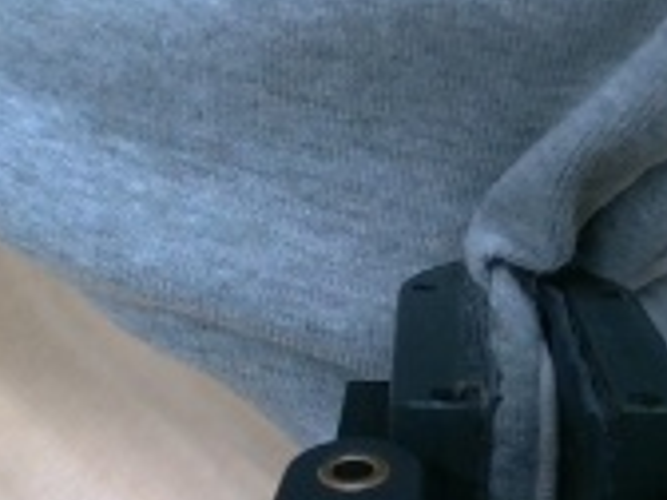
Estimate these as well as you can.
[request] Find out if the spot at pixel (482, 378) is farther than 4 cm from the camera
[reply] Yes.
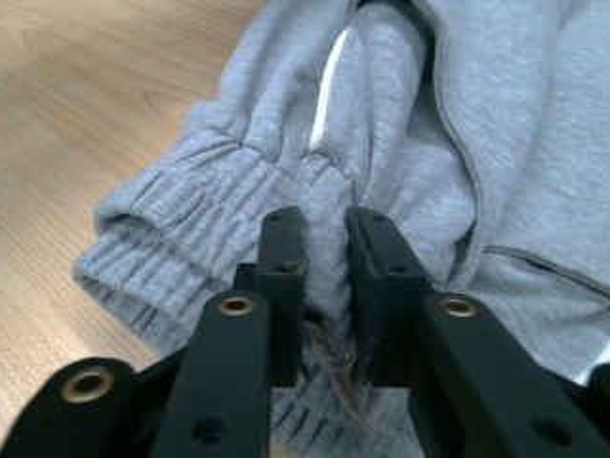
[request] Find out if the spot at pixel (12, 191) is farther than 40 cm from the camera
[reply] No.
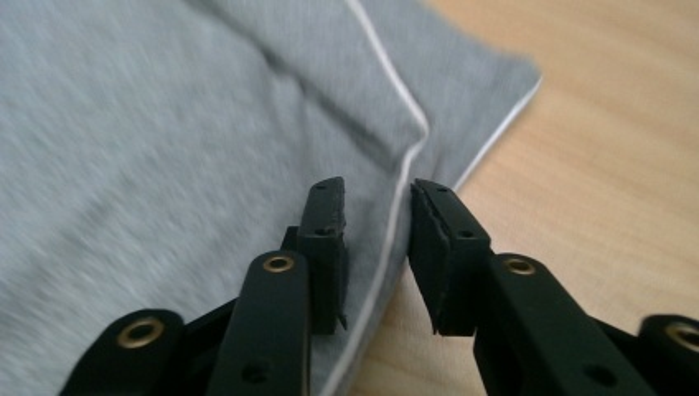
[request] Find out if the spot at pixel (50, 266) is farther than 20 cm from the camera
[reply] No.
